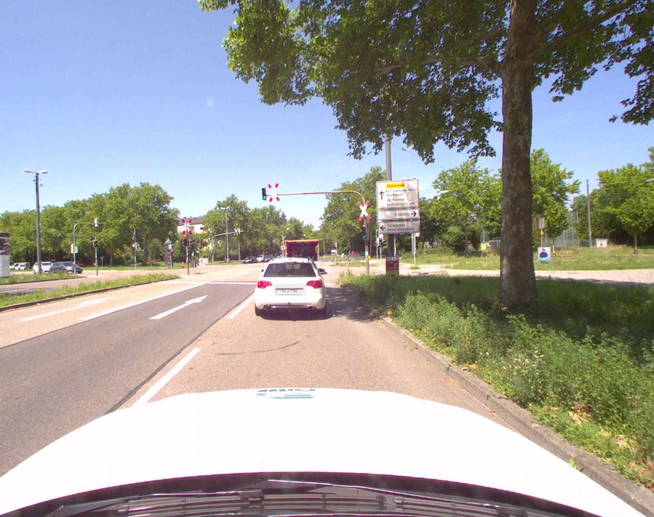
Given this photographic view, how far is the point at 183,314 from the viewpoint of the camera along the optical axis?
9.04 meters

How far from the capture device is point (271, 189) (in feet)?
81.9

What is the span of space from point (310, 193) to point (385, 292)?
15.3 metres

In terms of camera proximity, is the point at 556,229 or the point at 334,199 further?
the point at 334,199

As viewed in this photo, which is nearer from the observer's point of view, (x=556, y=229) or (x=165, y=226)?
(x=556, y=229)

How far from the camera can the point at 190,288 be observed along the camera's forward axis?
53.6 feet

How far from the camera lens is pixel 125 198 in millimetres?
65030

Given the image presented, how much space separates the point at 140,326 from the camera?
731cm

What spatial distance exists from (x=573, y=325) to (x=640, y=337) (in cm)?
112

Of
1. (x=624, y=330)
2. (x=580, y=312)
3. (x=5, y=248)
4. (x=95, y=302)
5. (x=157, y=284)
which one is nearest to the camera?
(x=624, y=330)

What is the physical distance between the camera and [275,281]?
8.11 metres

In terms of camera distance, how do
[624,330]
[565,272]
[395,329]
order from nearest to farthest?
[624,330] < [395,329] < [565,272]

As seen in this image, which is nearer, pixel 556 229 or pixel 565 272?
pixel 565 272

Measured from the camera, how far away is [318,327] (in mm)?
7667

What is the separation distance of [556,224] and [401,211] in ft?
102

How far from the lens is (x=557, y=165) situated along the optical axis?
50714 millimetres

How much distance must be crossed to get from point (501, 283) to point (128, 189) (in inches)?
2746

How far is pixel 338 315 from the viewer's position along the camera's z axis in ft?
29.6

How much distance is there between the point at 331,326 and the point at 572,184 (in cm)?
5240

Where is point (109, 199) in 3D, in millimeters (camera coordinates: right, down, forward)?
(-41303, -10887, 63833)

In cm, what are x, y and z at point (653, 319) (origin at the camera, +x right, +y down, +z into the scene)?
(501, 93, 641)

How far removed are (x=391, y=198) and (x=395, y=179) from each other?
40.8 inches

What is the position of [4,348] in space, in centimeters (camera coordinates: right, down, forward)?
(-551, 152, 558)
